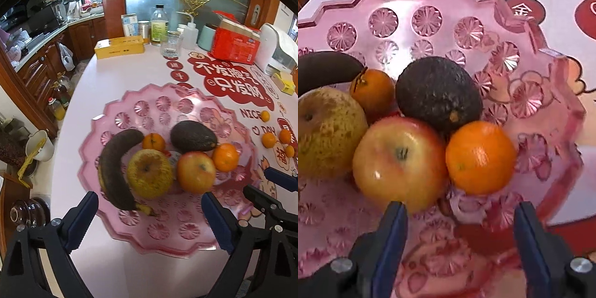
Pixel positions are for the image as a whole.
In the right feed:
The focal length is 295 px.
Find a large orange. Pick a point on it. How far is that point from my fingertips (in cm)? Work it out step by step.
Where the fingertips would meet: pixel (462, 213), depth: about 12.9 cm
Large orange: pixel (481, 157), depth: about 16.8 cm
Ahead = object depth - fingertip depth = 16.8 - 12.9 = 3.9 cm
Right of the fingertips: about 1.1 cm
Down from the fingertips: about -2.2 cm
Straight-line distance = sqrt(ahead^2 + right^2 + down^2) = sqrt(3.9^2 + 1.1^2 + (-2.2)^2) = 4.6 cm
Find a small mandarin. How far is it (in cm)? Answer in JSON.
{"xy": [373, 93], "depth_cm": 23.3}
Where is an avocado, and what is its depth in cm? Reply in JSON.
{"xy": [438, 93], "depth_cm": 19.4}
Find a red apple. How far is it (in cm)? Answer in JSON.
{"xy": [399, 162], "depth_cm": 17.7}
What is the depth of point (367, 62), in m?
0.266
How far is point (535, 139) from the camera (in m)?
0.190
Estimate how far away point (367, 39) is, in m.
0.263
